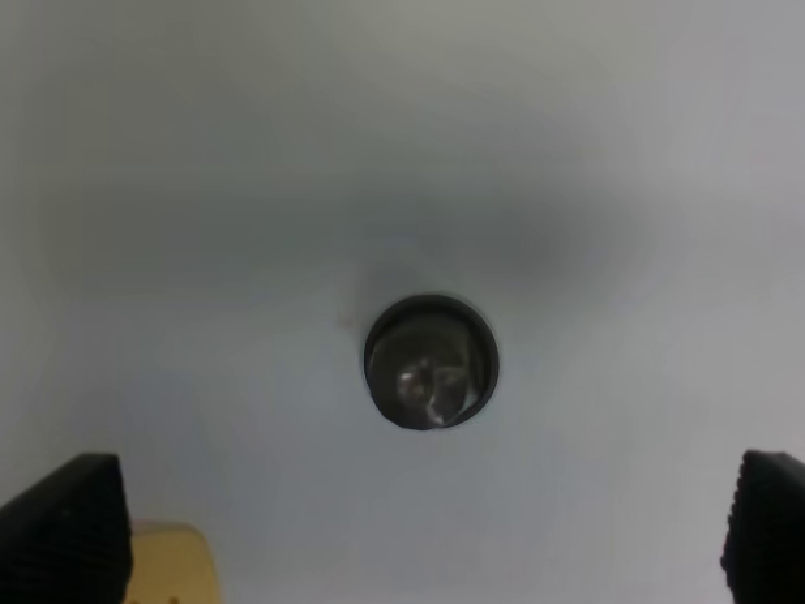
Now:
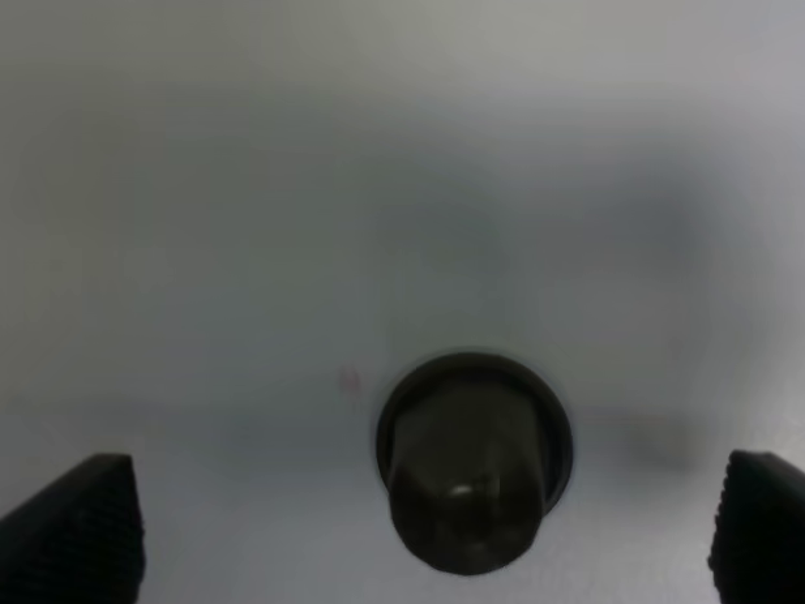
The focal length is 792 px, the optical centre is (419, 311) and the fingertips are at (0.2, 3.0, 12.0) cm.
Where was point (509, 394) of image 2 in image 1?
[450, 320]
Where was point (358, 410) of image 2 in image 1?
[349, 335]
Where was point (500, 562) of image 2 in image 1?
[443, 420]
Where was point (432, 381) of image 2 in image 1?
[400, 314]
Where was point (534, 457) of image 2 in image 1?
[465, 354]
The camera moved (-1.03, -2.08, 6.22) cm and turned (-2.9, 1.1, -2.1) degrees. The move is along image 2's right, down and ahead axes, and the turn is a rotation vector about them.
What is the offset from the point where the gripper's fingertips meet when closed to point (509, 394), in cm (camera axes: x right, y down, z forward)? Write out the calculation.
Same point in image 1: (450, 320)
Lens distortion: small
Without the rotation = (450, 320) rotated by (2.9, -1.1, 2.1) degrees = (435, 281)
Shift in y = 281 - 394 = -113 px
Pixels from centre = 281 - 311 = -30 px
Depth = (focal length × move down - pixels from centre × move ahead) / shift = (792 × (-2.08) - (-30) × 6.22) / (-113) = (-1647.36 - (-186.6)) / (-113) = -1460.76 / (-113) = 12.9 cm
Right of the camera = (x - centre x) × depth / focal length = (509 - 419) × 12.9 / 792 = 1.5 cm
Down from the camera = (y - centre y) × depth / focal length = (394 - 311) × 12.9 / 792 = 1.4 cm
From the fingertips = (right, down, depth) - fingertips = (1.5, 1.4, 12.9) - (0.2, 3.0, 12.0) = (1.3, -1.6, 0.9) cm
Between the fingers? maybe
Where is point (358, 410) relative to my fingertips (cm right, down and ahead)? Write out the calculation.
Same point in image 1: (349, 335)
Lens distortion: small
Without the rotation = (349, 335) rotated by (2.9, -1.1, 2.1) degrees = (334, 292)
Shift in y = 292 - 410 = -118 px
Pixels from centre = 292 - 311 = -19 px
Depth = (focal length × move down - pixels from centre × move ahead) / shift = (792 × (-2.08) - (-19) × 6.22) / (-118) = (-1647.36 - (-118.18)) / (-118) = -1529.18 / (-118) = 13.0 cm
Right of the camera = (x - centre x) × depth / focal length = (358 - 419) × 13.0 / 792 = -1.0 cm
Down from the camera = (y - centre y) × depth / focal length = (410 - 311) × 13.0 / 792 = 1.6 cm
From the fingertips = (right, down, depth) - fingertips = (-1.0, 1.6, 13.0) - (0.2, 3.0, 12.0) = (-1.2, -1.4, 1.0) cm
Between the fingers? maybe
